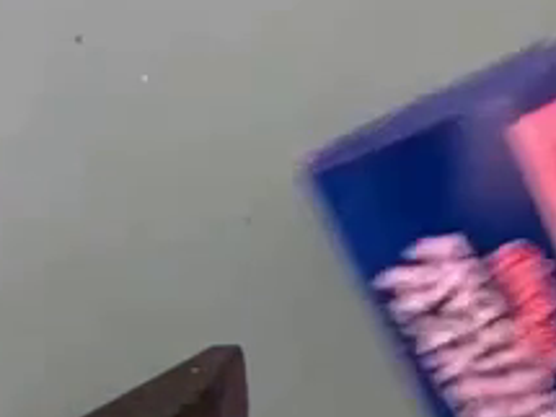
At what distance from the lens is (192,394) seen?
0.091m

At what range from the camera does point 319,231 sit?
241 millimetres

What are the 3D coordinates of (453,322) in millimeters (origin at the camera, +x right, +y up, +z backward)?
(25, -16, -118)

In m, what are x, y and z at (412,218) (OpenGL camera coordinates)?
(0.019, -0.001, -0.117)

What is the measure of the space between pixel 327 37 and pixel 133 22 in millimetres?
53

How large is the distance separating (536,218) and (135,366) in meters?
0.160

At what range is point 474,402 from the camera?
0.118 meters

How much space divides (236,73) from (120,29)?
1.31 inches

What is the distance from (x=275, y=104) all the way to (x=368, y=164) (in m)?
0.124

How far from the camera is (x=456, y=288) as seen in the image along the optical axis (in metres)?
0.117

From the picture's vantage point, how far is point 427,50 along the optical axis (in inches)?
9.20

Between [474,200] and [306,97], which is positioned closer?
[474,200]

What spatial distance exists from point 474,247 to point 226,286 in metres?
0.136

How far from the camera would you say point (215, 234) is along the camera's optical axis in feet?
0.798

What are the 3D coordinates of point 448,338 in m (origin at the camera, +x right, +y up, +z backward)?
(0.025, -0.019, -0.118)

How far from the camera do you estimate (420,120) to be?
116 millimetres

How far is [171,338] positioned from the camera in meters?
0.247

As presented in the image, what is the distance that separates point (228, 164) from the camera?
0.241 m

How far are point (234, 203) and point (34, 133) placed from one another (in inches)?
2.25
